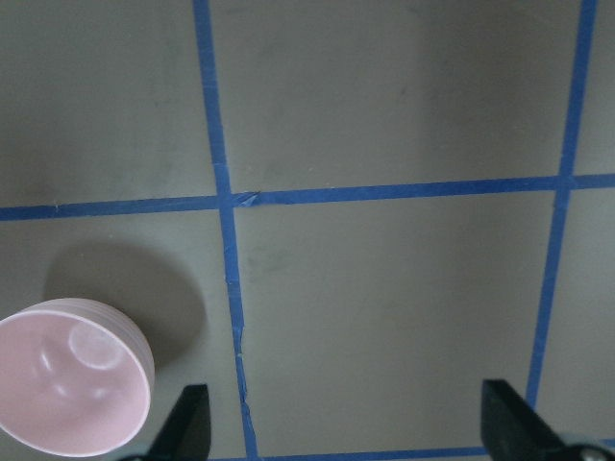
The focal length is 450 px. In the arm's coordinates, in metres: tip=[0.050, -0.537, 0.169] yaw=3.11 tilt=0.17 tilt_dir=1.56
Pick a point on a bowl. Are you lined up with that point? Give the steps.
Bowl: pixel (78, 360)
Going straight down, the gripper lands at: (326, 250)
Offset right in the picture ≈ -0.199 m
Offset up in the picture ≈ -0.091 m
Picture right, in the arm's axes = (cos(yaw), sin(yaw)) = (cos(3.11), sin(3.11)) = (-1.000, 0.032)
Picture up, in the arm's axes = (-sin(yaw), cos(yaw)) = (-0.032, -1.000)
Move = offset right * picture right + offset up * picture up = -0.199 * (-1.000, 0.032) + (-0.091) * (-0.032, -1.000) = (0.202, 0.085) m
New position = tip + move = (0.050, -0.537) + (0.202, 0.085) = (0.252, -0.452) m
Distance to move = sqrt(0.202^2 + 0.085^2) = 0.219 m
Lined up (within 0.02 m)? 0.219 >= 0.02, so no
